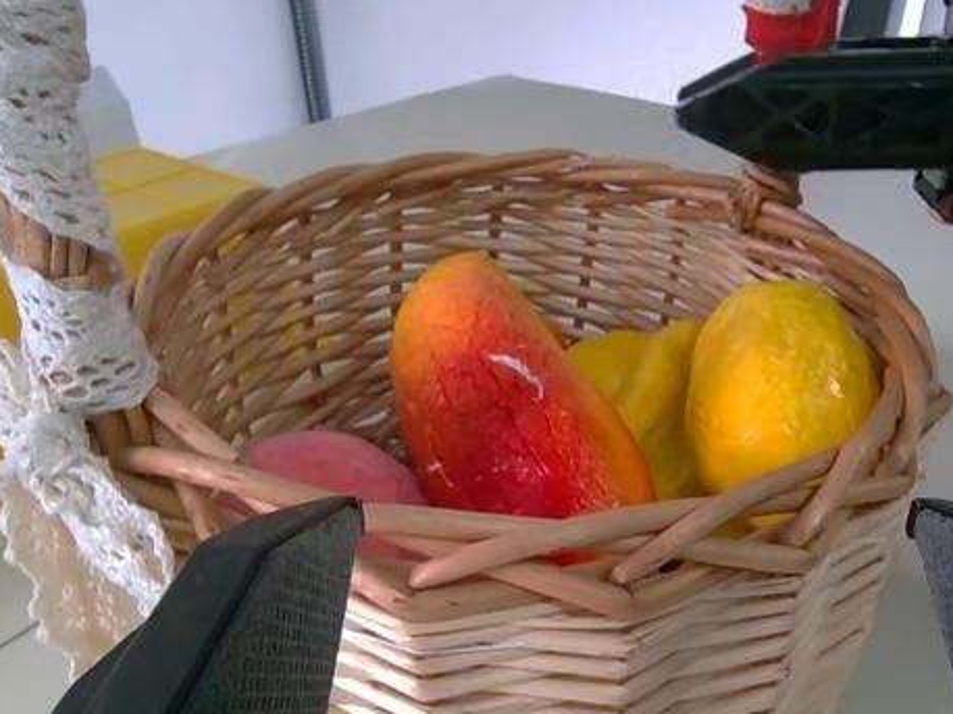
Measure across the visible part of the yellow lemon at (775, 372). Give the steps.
Actual span: about 4.7 cm
Endpoints: (688, 408), (859, 338)
Span in pixels = sqrt((859 - 688)^2 + (408 - 338)^2) = 185 px
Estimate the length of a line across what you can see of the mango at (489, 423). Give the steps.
Actual span: about 4.9 cm
Endpoints: (419, 478), (571, 361)
Span in pixels = sqrt((571 - 419)^2 + (478 - 361)^2) = 192 px
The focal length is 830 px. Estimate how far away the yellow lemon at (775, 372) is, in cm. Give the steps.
Distance from the camera = focal length * actual span / span in pixels = 830 * 4.7 / 185 = 21.1 cm
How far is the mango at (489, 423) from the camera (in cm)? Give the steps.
Distance from the camera = focal length * actual span / span in pixels = 830 * 4.9 / 192 = 21.2 cm
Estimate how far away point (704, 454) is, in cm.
21.7
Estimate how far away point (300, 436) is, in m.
0.217
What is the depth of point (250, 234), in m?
0.239
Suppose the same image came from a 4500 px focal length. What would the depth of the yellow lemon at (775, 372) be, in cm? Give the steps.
Distance from the camera = focal length * actual span / span in pixels = 4500 * 4.7 / 185 = 114.3 cm
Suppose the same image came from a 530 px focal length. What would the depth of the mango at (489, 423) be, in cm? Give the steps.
Distance from the camera = focal length * actual span / span in pixels = 530 * 4.9 / 192 = 13.5 cm
